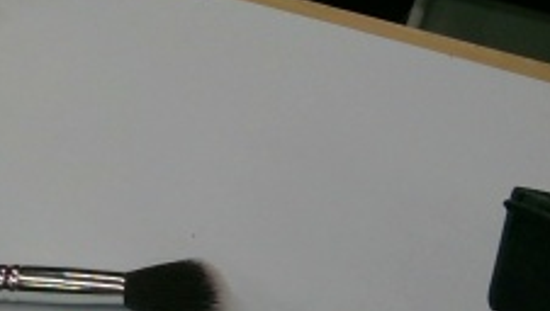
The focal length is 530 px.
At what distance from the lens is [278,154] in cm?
26.9

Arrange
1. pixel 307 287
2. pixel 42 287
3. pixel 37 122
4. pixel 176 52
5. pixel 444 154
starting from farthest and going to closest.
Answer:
pixel 176 52 > pixel 444 154 > pixel 37 122 > pixel 307 287 > pixel 42 287

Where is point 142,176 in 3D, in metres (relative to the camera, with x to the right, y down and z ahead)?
(-0.061, 0.009, 0.238)

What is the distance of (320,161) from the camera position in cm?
27.1

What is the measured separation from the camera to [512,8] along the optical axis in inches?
61.12

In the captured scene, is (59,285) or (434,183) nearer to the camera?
(59,285)

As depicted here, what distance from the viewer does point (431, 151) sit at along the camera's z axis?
29.4 centimetres

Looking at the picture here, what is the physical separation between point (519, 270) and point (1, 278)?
0.149 meters

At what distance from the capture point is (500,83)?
37.4cm

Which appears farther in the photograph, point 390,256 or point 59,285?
point 390,256

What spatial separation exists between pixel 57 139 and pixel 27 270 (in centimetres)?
9.8

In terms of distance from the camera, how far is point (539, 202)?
91mm

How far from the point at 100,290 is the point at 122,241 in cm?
3.5

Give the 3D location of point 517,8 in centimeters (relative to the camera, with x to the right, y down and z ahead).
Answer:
(62.9, -38.7, 154.8)

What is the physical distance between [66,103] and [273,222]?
0.136 metres

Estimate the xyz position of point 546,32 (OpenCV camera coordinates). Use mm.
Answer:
(703, -321, 1550)

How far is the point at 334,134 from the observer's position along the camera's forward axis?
293 mm

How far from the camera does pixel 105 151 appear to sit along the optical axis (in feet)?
0.814

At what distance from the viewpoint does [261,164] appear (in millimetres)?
260

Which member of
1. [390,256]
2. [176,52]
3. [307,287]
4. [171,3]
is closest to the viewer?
[307,287]

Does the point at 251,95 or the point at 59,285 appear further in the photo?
the point at 251,95

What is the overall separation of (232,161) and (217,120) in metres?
0.038

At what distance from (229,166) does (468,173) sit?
0.119m
